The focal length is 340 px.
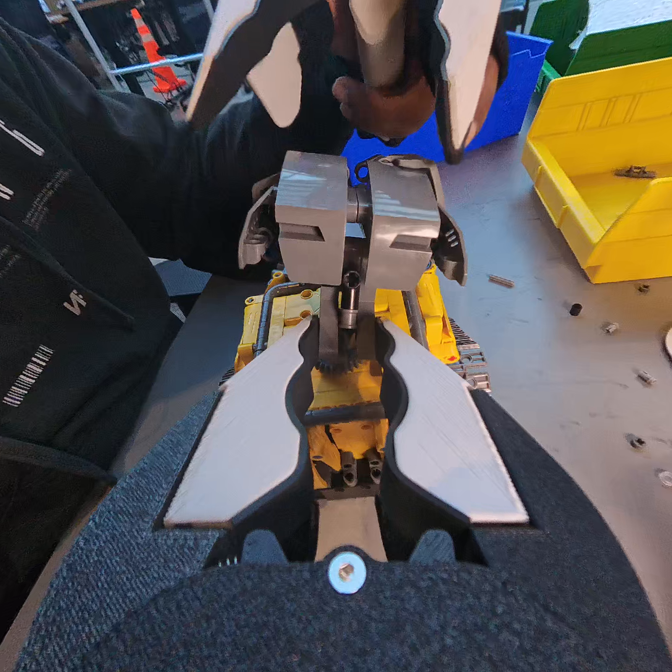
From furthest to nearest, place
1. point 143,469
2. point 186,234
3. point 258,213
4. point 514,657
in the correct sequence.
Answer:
point 186,234 → point 258,213 → point 143,469 → point 514,657

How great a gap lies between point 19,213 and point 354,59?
27.0 cm

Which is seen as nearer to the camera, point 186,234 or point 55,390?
point 55,390

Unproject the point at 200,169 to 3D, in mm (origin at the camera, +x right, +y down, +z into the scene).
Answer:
(-137, -168, 361)

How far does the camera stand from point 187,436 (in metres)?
0.080

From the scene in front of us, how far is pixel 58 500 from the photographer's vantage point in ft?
0.830

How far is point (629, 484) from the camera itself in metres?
0.196

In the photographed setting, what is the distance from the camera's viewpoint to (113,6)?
109.62 inches

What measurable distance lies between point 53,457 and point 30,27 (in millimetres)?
4595

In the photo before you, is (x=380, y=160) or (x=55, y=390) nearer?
(x=380, y=160)

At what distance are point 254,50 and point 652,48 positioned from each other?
553 mm

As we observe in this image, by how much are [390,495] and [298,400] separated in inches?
1.52

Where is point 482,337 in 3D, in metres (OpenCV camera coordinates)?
(0.129, 0.002, 0.289)

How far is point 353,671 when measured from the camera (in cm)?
4.0

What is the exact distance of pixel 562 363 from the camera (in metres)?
0.257

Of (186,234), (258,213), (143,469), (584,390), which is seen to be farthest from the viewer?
(186,234)

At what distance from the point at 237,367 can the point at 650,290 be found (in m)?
0.346

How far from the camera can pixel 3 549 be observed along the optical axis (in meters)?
0.232

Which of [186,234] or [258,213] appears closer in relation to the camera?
[258,213]

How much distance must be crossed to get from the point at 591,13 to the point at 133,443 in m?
0.798

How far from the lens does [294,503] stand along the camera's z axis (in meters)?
0.070

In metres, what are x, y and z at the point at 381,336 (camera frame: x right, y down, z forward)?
(0.018, 0.000, 0.129)

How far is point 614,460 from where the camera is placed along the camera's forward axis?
206mm
